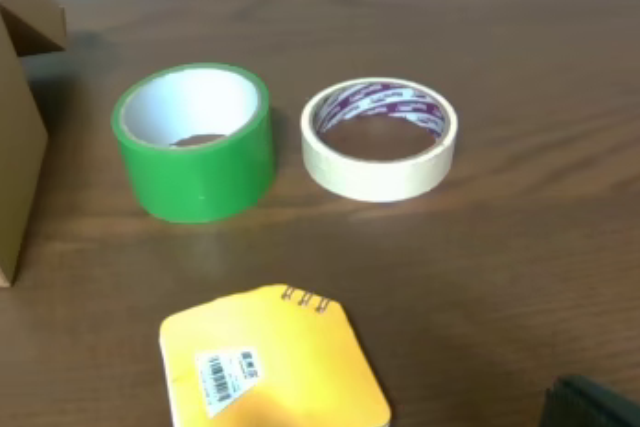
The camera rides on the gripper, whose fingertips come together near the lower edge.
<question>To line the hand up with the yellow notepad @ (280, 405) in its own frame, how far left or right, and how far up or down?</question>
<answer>1.0 cm to the right and 9.4 cm down.</answer>
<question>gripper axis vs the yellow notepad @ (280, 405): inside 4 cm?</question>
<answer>No.</answer>
